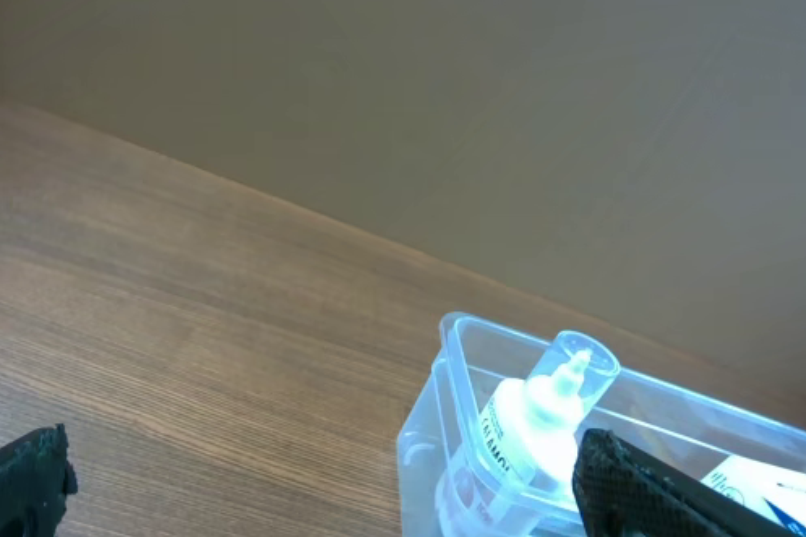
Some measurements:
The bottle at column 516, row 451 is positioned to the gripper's right.
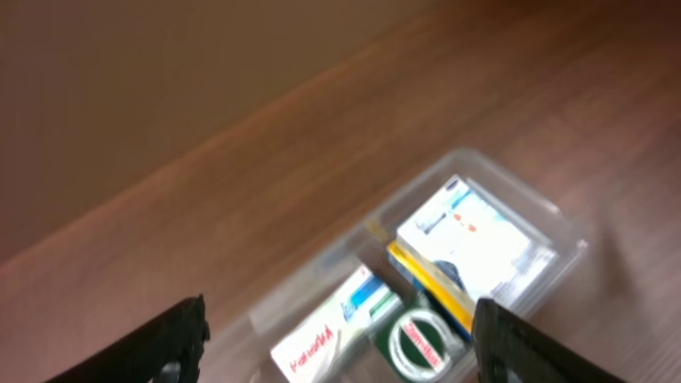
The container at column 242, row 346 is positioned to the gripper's left.
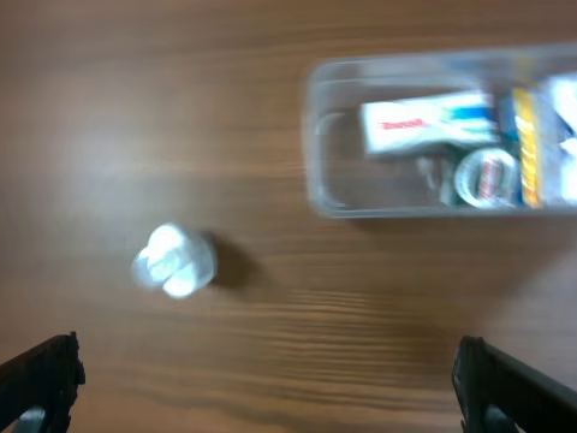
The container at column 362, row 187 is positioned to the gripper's right.
